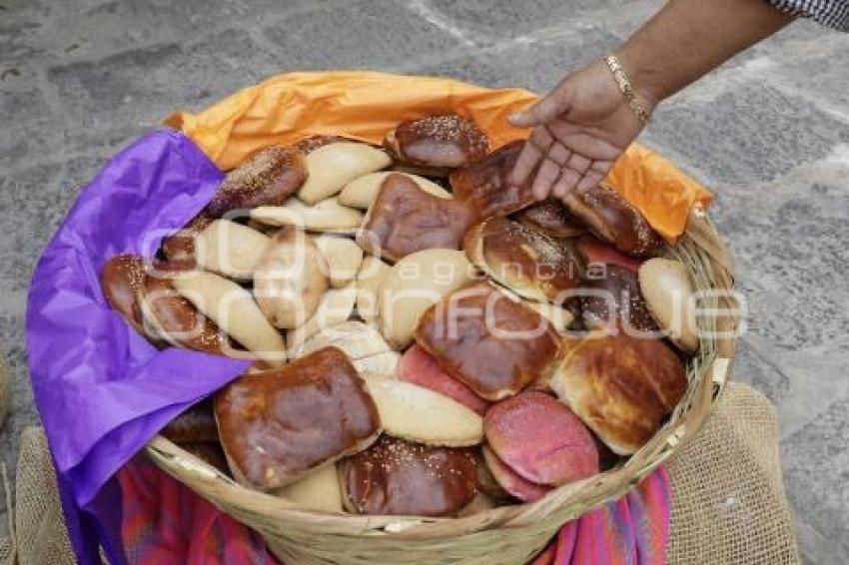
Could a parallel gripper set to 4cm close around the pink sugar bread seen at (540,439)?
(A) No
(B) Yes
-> (A) No
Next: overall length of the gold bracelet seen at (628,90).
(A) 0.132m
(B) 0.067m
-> (B) 0.067m
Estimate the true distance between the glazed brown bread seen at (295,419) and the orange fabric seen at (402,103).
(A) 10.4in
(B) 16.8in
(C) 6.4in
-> (B) 16.8in
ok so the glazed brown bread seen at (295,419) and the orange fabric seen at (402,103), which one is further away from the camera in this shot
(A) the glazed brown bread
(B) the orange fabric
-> (B) the orange fabric
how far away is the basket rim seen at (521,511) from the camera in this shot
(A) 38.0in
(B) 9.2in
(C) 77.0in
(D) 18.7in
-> (A) 38.0in
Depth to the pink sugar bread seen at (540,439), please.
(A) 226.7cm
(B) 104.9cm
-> (B) 104.9cm
